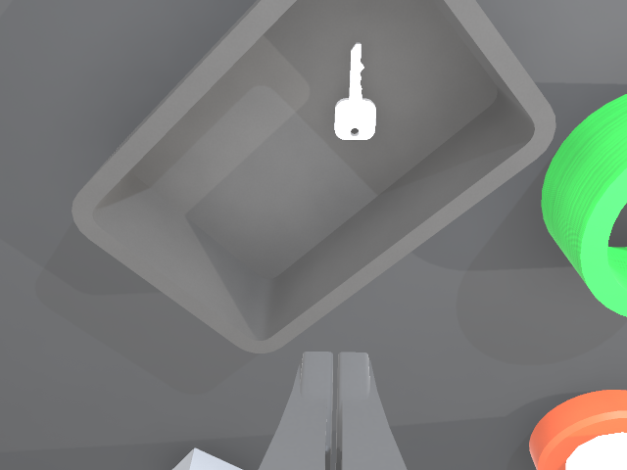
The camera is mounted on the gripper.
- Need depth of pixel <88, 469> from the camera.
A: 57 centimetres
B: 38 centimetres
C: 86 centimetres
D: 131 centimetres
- B
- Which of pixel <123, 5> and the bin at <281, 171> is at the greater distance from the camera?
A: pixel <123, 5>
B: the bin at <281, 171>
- B
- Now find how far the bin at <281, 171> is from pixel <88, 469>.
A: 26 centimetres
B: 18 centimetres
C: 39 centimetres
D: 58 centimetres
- A
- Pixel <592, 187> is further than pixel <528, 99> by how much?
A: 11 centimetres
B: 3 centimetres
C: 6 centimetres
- B
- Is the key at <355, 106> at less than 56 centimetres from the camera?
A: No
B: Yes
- B
